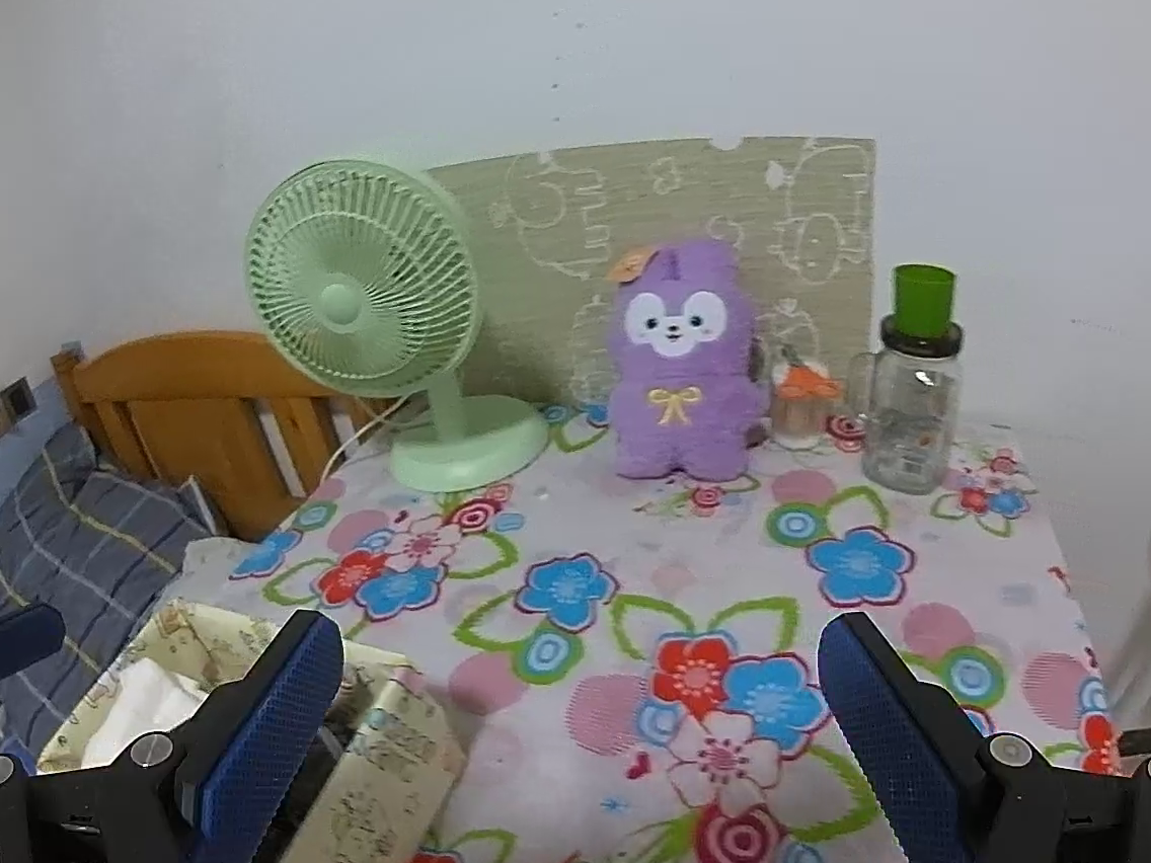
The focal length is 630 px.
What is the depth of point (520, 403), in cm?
68.3
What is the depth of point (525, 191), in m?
0.609
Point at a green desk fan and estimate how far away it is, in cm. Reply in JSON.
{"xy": [361, 280], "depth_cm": 44.8}
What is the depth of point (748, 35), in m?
0.461
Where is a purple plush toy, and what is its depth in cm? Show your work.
Pixel: (687, 403)
Endpoints: (615, 361), (748, 359)
Size in the image = √((748 − 615)² + (361 − 359)²) = 133 px
True size ≈ 12.0 cm
Distance from the camera = focal length × true size / size in the image = 630 × 12.0 / 133 = 56.8 cm
